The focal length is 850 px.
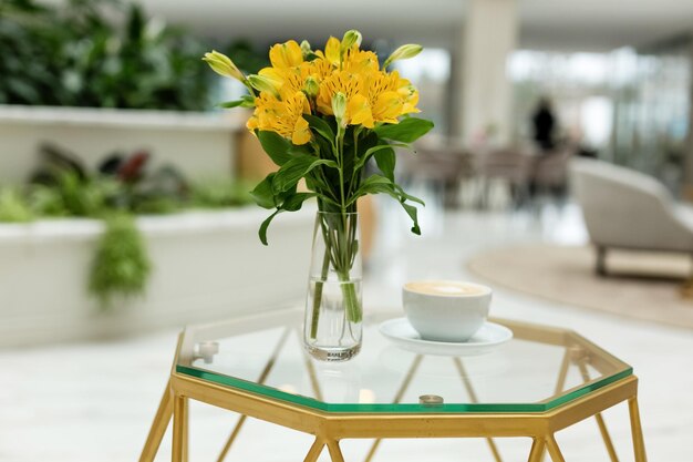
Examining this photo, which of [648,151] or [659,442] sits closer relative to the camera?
[659,442]

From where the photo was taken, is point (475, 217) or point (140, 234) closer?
point (140, 234)

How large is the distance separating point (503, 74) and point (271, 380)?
12.8 m

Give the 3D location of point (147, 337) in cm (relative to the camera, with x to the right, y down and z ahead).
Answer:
(-99, 53, 423)

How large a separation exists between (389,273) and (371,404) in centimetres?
493

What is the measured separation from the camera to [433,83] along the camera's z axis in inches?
836

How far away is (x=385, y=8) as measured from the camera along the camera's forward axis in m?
15.2

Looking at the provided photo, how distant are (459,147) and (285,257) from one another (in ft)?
25.2

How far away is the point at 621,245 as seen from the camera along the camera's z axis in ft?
21.1

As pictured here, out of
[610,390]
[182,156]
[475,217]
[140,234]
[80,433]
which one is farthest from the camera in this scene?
[475,217]

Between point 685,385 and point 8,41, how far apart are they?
439cm

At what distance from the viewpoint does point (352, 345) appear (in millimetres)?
1699

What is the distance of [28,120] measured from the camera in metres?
4.77

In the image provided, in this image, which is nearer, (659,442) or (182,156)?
(659,442)

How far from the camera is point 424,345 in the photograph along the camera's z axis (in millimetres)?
1777

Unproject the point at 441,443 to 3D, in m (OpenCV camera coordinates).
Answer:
(0.31, 0.70, 2.81)

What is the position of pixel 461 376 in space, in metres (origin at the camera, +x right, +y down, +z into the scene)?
(0.23, 0.29, 1.67)

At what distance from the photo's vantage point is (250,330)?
1.98m

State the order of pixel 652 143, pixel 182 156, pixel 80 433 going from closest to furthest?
1. pixel 80 433
2. pixel 182 156
3. pixel 652 143

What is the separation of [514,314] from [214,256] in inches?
69.9

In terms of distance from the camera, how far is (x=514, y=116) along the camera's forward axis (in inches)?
830

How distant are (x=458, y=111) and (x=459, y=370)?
18213 millimetres

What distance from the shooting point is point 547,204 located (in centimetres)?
1409
